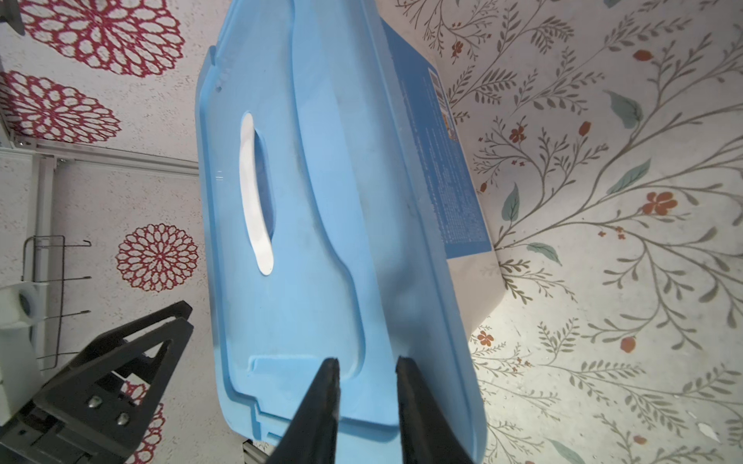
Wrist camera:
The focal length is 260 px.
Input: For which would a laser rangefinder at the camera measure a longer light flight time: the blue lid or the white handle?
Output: the white handle
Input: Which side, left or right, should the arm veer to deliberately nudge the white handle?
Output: left
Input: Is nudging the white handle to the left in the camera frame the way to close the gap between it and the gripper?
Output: no
